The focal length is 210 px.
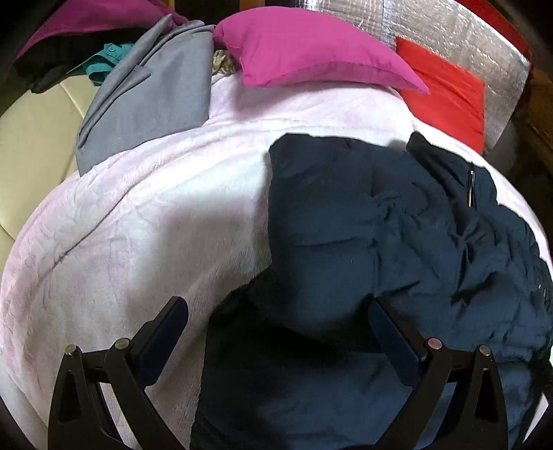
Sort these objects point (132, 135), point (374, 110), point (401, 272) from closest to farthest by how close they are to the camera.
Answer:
point (401, 272), point (132, 135), point (374, 110)

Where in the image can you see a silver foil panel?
[449,35]

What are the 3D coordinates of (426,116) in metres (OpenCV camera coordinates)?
(0.443, -0.356, 0.433)

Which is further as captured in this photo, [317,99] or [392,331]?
[317,99]

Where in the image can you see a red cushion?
[446,93]

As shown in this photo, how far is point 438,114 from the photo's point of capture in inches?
16.76

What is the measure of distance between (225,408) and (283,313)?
65 millimetres

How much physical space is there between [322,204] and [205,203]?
4.76 inches

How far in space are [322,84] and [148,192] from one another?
13.83 inches

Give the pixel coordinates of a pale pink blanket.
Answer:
[138,221]

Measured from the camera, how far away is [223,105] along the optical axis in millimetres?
351

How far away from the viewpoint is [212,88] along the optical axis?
344 millimetres

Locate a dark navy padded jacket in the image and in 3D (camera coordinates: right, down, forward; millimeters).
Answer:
(373, 235), at (53, -1, 109)

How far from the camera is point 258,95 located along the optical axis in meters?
0.334

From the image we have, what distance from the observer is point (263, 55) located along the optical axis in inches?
8.24

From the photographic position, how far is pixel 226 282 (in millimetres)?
148

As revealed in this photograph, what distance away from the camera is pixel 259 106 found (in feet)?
1.095

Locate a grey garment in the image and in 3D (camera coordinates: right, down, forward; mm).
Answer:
(149, 90), at (-225, -258, 256)

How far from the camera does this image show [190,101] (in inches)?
11.44

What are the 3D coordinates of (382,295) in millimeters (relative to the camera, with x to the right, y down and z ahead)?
(58, 32, 104)

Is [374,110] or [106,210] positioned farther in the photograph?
[374,110]

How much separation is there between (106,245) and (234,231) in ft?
0.463

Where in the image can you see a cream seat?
[31,121]
